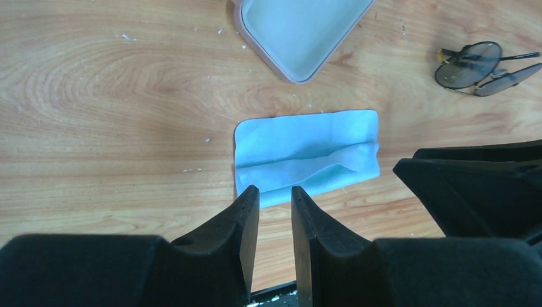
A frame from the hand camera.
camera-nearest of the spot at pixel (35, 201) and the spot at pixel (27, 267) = The spot at pixel (27, 267)
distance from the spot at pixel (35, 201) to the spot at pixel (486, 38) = 42cm
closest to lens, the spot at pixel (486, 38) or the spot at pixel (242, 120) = The spot at pixel (242, 120)
